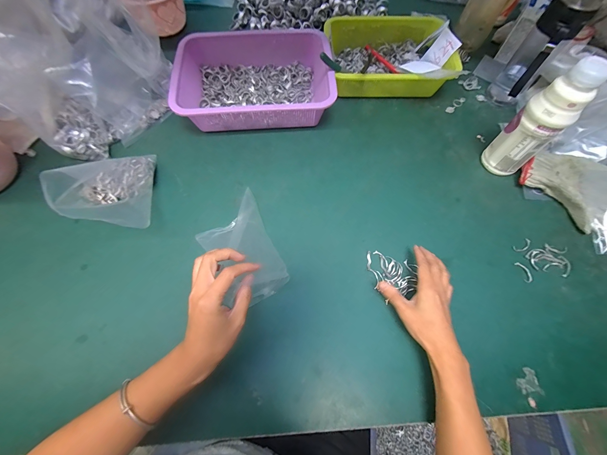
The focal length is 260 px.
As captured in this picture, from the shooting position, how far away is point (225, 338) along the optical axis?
27.9 centimetres

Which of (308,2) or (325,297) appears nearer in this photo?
(325,297)

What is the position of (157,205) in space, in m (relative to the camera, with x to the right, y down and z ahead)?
(-0.262, -0.039, 0.470)

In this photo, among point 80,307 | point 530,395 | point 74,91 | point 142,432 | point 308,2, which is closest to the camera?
point 142,432

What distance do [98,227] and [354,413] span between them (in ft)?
1.64

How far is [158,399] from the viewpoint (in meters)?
0.28

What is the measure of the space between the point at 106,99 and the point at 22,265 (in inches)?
12.55

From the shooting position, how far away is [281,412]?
34.5 centimetres

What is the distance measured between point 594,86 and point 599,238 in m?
0.25

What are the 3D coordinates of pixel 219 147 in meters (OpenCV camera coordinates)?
(-0.168, -0.160, 0.524)

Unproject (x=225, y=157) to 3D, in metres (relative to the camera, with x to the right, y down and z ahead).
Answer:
(-0.154, -0.139, 0.515)

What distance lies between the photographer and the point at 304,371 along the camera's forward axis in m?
0.37

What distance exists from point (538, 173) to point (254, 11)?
72.8 cm

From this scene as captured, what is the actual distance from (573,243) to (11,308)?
898 millimetres

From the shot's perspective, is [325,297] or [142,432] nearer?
[142,432]

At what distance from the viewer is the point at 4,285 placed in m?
0.41

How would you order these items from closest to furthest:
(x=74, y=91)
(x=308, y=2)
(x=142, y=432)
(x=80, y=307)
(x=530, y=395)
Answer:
1. (x=142, y=432)
2. (x=530, y=395)
3. (x=80, y=307)
4. (x=74, y=91)
5. (x=308, y=2)

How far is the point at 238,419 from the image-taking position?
34.3cm

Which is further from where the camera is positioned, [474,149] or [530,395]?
[474,149]

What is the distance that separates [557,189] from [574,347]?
0.26m

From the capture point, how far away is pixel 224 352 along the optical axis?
28.1 centimetres

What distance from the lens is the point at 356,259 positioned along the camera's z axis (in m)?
0.43

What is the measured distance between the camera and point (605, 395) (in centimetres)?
34.3
